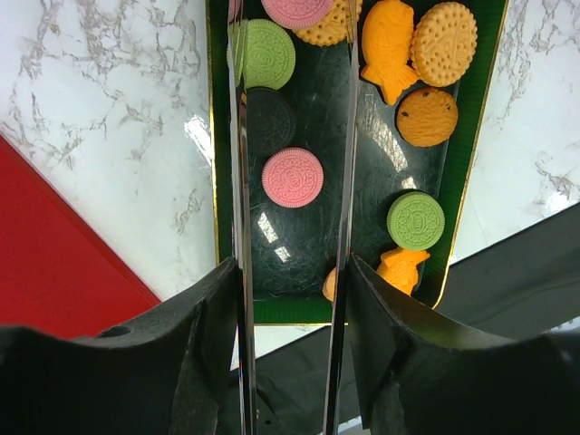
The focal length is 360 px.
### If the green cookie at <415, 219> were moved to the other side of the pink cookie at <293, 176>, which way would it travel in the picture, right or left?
left

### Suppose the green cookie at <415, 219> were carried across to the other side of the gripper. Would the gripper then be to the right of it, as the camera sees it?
yes

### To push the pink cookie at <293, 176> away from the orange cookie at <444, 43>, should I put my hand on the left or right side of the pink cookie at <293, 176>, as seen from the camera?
right

